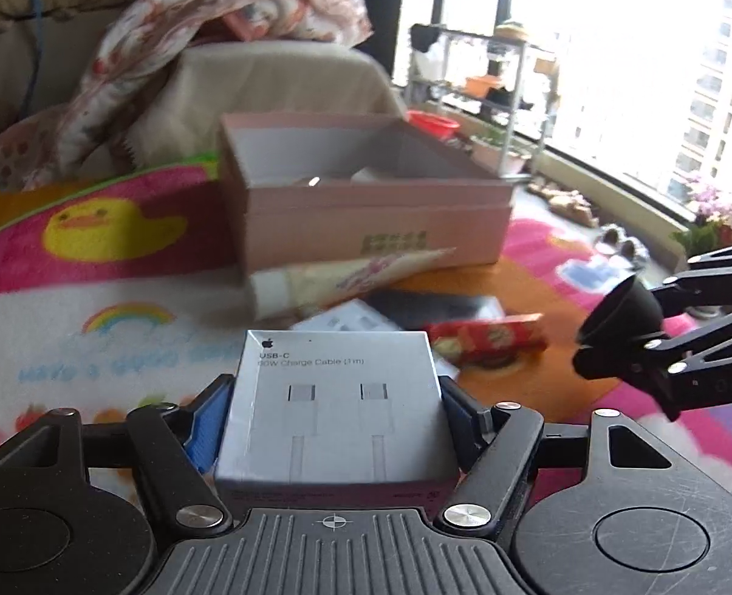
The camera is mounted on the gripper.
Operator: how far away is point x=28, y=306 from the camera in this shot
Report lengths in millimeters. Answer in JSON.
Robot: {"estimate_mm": 222}
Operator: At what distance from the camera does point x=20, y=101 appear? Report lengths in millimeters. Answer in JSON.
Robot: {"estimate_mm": 735}
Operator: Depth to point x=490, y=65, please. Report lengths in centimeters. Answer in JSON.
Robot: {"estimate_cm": 243.4}
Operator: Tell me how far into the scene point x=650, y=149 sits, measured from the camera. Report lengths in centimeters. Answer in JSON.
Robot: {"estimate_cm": 202.7}
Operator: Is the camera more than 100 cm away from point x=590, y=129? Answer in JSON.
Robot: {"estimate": true}
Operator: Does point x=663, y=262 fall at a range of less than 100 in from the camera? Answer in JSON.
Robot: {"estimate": true}
